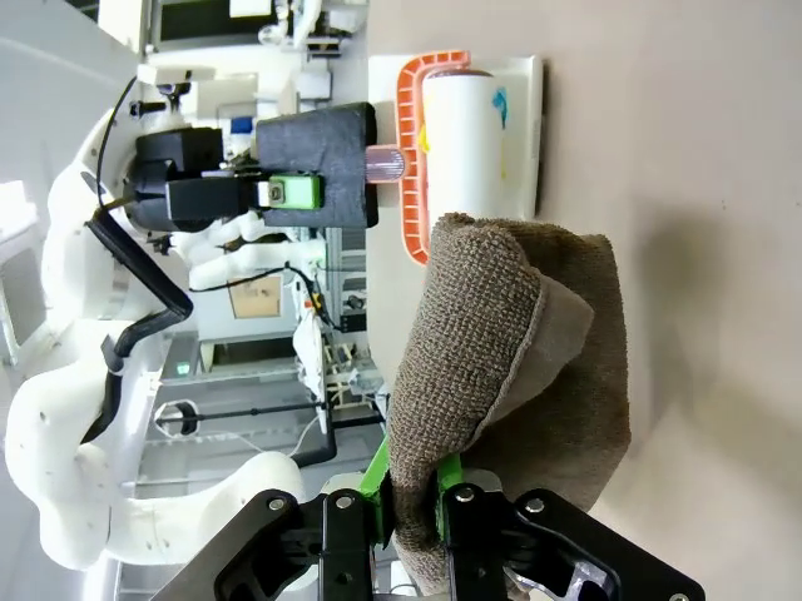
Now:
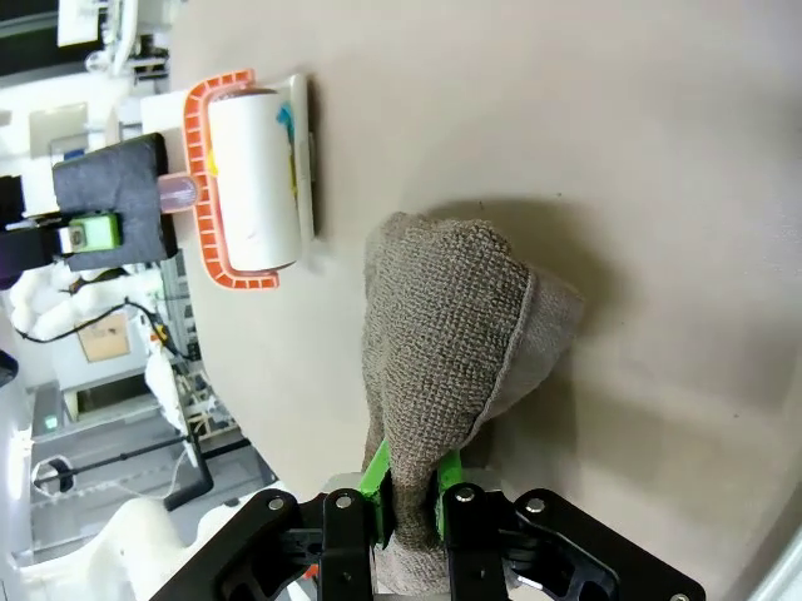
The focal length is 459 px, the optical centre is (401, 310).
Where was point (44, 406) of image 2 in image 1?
[179, 352]
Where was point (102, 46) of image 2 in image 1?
[275, 21]
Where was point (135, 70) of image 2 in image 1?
[309, 47]
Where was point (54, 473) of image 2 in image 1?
[178, 416]
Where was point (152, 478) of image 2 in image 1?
[275, 438]
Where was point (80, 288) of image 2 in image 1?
[241, 246]
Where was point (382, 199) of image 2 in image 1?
[619, 191]
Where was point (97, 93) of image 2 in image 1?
[267, 65]
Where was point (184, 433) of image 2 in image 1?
[321, 400]
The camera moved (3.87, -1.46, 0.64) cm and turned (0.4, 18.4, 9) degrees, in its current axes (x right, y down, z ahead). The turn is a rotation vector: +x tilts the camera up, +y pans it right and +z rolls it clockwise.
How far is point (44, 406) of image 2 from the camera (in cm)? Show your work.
In image 1: (179, 352)
Lens distortion: too large to triangulate
Depth: about 402.7 cm
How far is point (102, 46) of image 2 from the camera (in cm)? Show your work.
In image 1: (275, 21)
Lens distortion: too large to triangulate
Depth: about 353.0 cm
